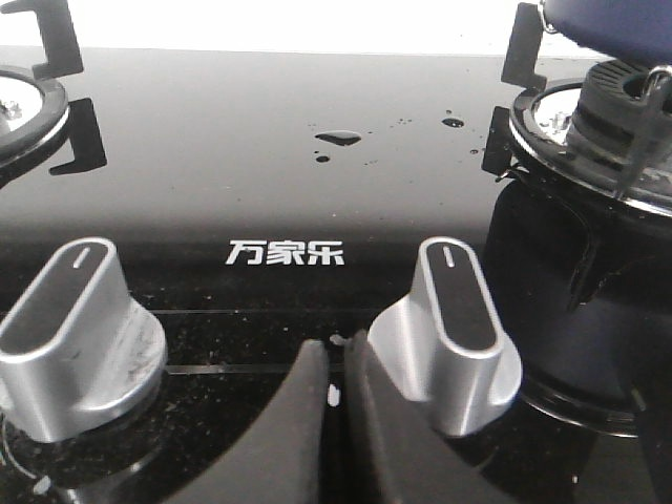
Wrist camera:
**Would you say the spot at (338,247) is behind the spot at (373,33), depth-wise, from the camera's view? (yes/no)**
No

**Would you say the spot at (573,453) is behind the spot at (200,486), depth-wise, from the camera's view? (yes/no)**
Yes

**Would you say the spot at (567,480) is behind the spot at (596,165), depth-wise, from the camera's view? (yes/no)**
No

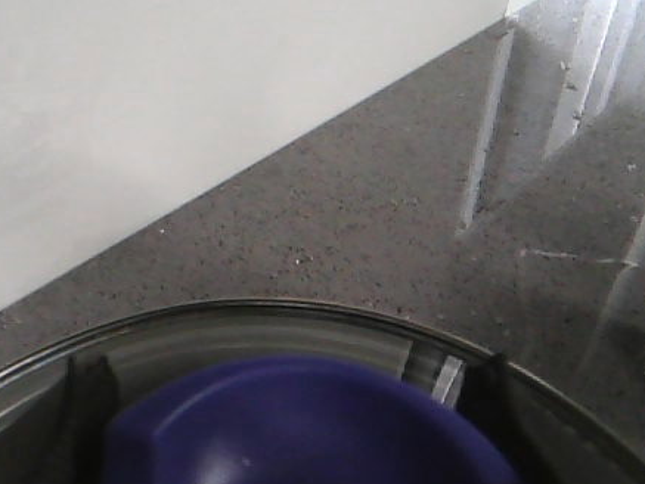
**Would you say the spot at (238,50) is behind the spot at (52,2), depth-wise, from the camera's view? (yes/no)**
Yes

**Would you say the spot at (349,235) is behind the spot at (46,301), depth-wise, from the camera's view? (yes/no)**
Yes

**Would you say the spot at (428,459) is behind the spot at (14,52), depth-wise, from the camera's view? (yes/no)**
No

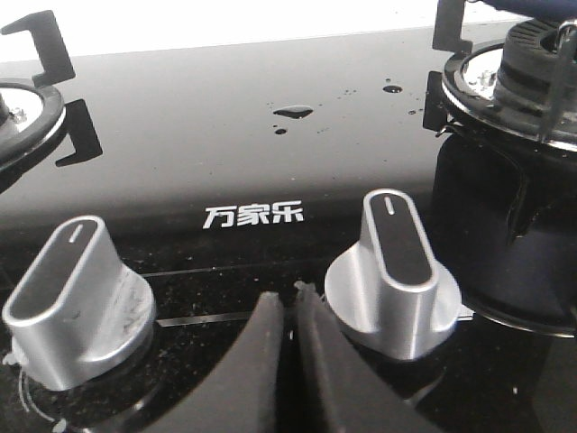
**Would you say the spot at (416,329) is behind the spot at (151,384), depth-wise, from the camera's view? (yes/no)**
No

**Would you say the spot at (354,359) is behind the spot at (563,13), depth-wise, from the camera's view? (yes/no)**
No

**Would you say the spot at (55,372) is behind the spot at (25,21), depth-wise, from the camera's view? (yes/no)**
No

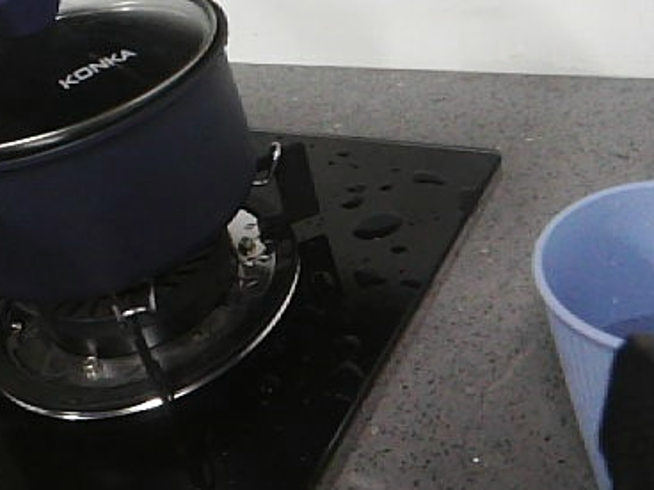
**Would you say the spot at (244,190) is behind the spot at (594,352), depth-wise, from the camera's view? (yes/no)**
Yes

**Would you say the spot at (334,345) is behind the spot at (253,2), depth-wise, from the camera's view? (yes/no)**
No

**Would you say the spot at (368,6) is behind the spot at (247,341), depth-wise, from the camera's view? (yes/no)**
Yes

